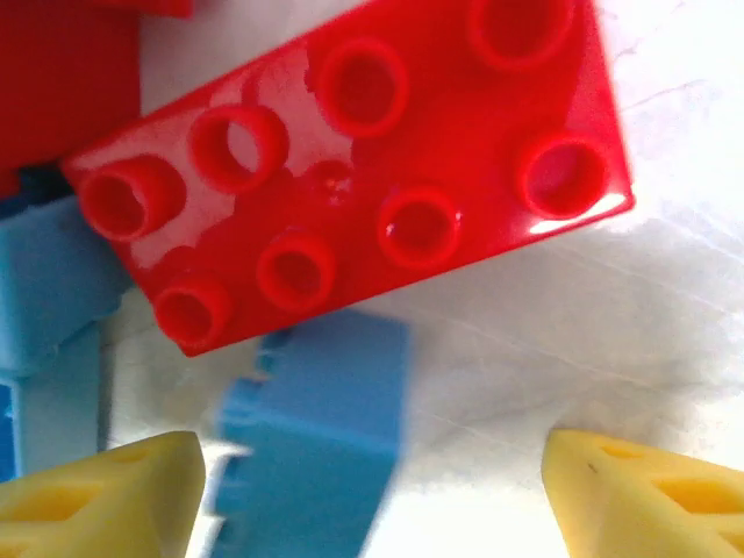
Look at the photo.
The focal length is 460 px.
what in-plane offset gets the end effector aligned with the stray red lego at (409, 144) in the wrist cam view 3 mm right and 64 mm up, then it's aligned.
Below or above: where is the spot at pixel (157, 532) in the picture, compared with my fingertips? The spot at pixel (157, 532) appears below the fingertips in the picture.
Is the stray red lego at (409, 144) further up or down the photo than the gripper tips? In the photo, the stray red lego at (409, 144) appears further up.
